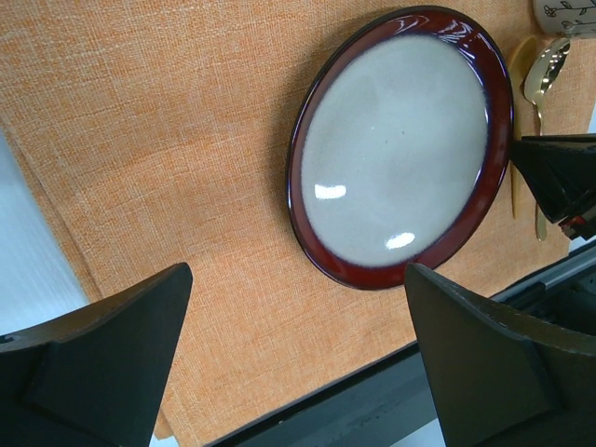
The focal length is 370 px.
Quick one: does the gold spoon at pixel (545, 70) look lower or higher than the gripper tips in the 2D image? higher
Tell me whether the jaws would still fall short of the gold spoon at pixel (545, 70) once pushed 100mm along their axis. yes
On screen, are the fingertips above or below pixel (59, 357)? above
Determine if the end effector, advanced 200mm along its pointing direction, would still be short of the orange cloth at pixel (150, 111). no
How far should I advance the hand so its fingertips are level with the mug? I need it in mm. 210mm
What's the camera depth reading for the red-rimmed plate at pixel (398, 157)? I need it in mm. 268mm
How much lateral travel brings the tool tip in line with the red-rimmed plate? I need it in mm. 73mm to the right
